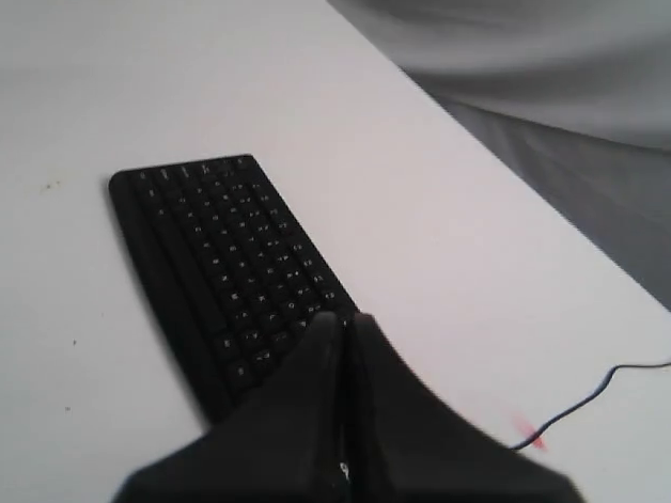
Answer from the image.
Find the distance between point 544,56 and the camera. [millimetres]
1147mm
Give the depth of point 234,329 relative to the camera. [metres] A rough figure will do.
0.39m
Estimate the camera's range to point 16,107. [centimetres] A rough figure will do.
52cm
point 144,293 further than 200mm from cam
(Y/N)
Y
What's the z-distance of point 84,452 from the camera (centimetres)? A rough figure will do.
33cm
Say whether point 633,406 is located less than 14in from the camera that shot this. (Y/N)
N
